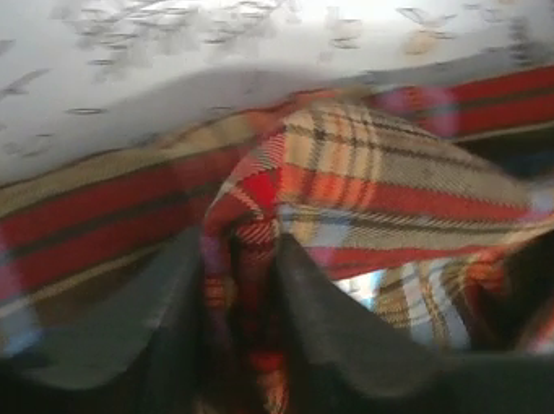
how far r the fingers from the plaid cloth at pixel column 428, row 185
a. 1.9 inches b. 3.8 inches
a.
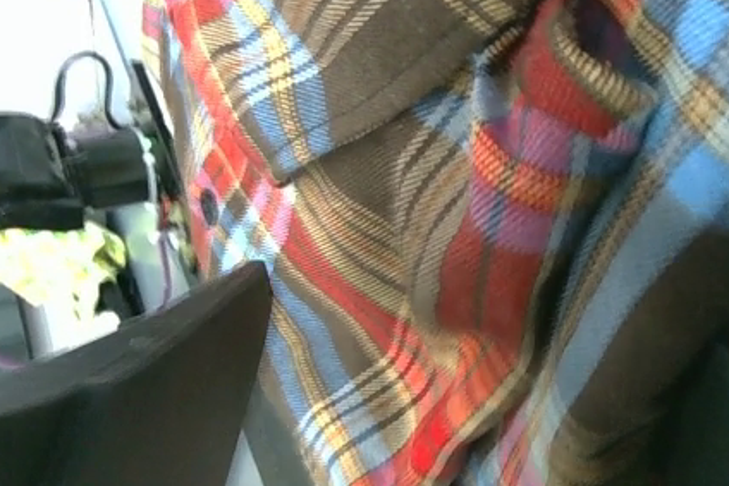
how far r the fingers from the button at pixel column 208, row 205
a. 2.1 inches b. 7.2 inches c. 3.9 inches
c.
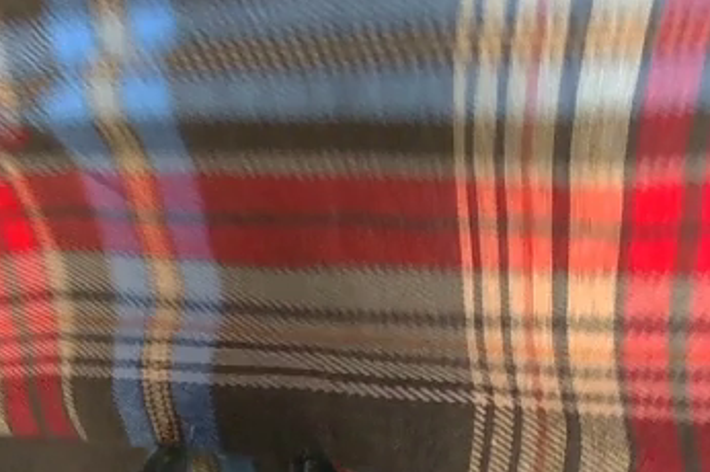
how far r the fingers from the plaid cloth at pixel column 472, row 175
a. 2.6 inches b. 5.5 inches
a.
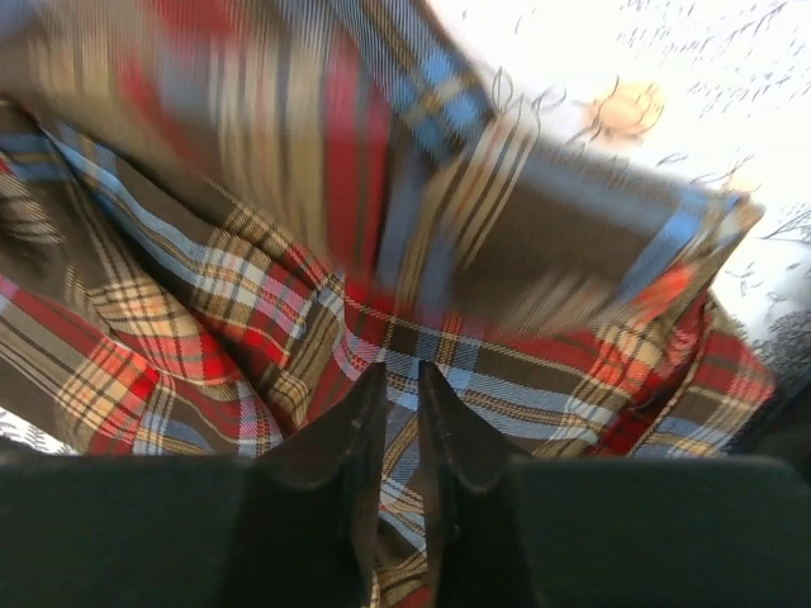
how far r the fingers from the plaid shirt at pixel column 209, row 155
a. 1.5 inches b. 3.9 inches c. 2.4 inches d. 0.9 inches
b.
